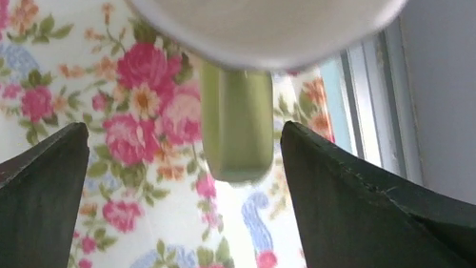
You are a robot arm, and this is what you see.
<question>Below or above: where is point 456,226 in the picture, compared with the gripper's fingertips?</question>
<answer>below</answer>
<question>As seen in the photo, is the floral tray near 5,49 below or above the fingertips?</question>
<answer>above</answer>
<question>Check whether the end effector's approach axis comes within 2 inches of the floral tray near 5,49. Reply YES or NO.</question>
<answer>NO</answer>
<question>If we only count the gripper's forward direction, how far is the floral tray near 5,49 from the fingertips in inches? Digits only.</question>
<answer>2.4</answer>
